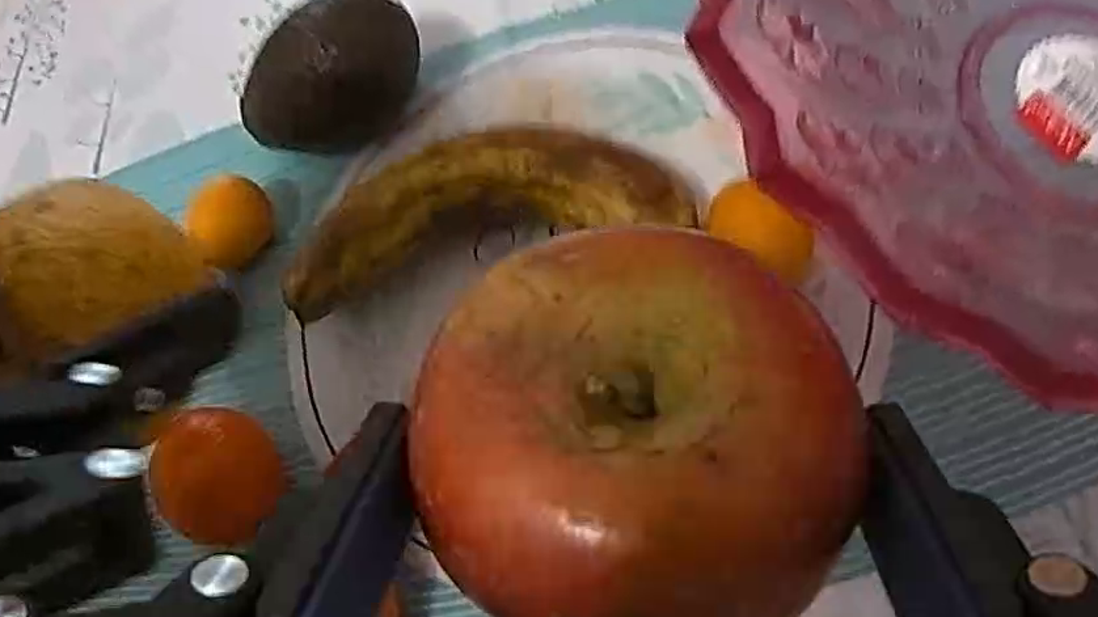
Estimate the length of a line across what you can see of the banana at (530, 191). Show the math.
Real size ≈ 11.6 cm
Opposite edges: (303, 248), (659, 159)
Size in pixels = sqrt((659 - 303)^2 + (248 - 159)^2) = 367 px
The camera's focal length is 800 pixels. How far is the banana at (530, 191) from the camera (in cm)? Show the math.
Distance = focal length * real size / size in pixels = 800 * 11.6 / 367 = 25.3 cm
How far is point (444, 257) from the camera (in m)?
0.27
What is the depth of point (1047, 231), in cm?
22.5
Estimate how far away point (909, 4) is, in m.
0.27
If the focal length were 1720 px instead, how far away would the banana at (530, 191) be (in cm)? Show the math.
Distance = focal length * real size / size in pixels = 1720 * 11.6 / 367 = 54.4 cm
